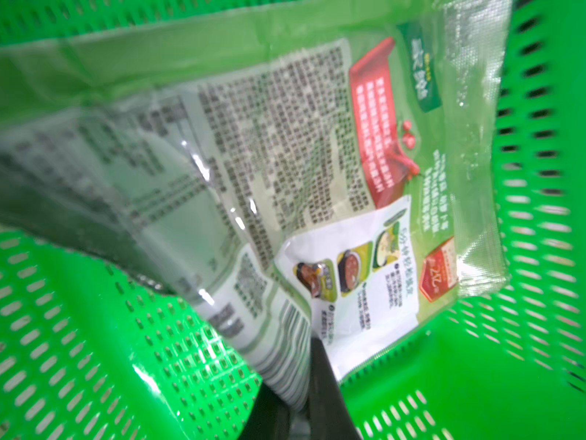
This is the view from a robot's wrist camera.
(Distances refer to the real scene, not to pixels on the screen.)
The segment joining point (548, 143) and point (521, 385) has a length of 12.8 cm.
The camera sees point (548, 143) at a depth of 9.2 cm.
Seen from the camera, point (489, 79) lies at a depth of 9.5 cm.
